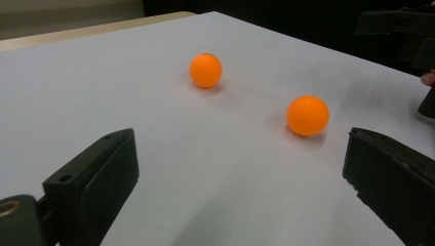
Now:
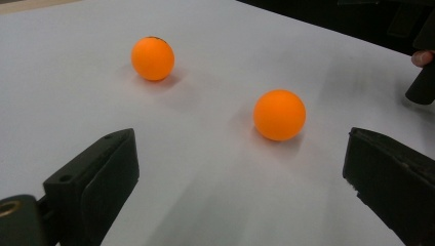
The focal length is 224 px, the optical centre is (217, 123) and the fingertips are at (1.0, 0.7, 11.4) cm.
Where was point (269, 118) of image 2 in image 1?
[299, 117]
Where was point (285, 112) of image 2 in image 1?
[313, 111]
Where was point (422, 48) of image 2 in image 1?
[424, 69]
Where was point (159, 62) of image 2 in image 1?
[211, 72]
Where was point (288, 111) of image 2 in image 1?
[315, 111]
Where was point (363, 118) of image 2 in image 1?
[379, 126]
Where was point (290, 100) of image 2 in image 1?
[317, 104]
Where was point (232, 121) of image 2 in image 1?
[267, 121]
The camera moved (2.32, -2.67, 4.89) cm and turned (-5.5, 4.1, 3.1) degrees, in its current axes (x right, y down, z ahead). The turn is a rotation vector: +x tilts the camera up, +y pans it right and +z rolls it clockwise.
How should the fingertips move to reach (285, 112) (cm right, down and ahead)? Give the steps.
Same point in image 1: (313, 111)
Lens distortion: small
Without the rotation = (313, 111) rotated by (5.5, -4.1, -3.1) degrees = (294, 85)
Shift in y = 85 - 112 = -27 px
Pixels from centre = 85 - 123 = -38 px
Depth = (focal length × move down - pixels from centre × move ahead) / shift = (224 × (-2.67) - (-38) × 4.89) / (-27) = (-598.08 - (-185.82)) / (-27) = -412.26 / (-27) = 15.3 cm
Right of the camera = (x - centre x) × depth / focal length = (285 - 217) × 15.3 / 224 = 4.6 cm
Down from the camera = (y - centre y) × depth / focal length = (112 - 123) × 15.3 / 224 = -0.8 cm
From the fingertips = (right, down, depth) - fingertips = (4.6, -0.8, 15.3) - (1.0, 0.7, 11.4) = (3.6, -1.5, 3.9) cm
Between the fingers? no
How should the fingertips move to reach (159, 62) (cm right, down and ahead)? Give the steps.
Same point in image 1: (211, 72)
Lens distortion: small
Without the rotation = (211, 72) rotated by (5.5, -4.1, -3.1) degrees = (191, 49)
Shift in x = 191 - 159 = 32 px
Pixels from centre = 191 - 217 = -26 px
Depth = (focal length × move right - pixels from centre × move ahead) / shift = (224 × 2.32 - (-26) × 4.89) / 32 = (519.68 - (-127.14)) / 32 = 646.82 / 32 = 20.2 cm
Right of the camera = (x - centre x) × depth / focal length = (159 - 217) × 20.2 / 224 = -5.2 cm
Down from the camera = (y - centre y) × depth / focal length = (62 - 123) × 20.2 / 224 = -5.5 cm
From the fingertips = (right, down, depth) - fingertips = (-5.2, -5.5, 20.2) - (1.0, 0.7, 11.4) = (-6.2, -6.2, 8.8) cm
Between the fingers? no
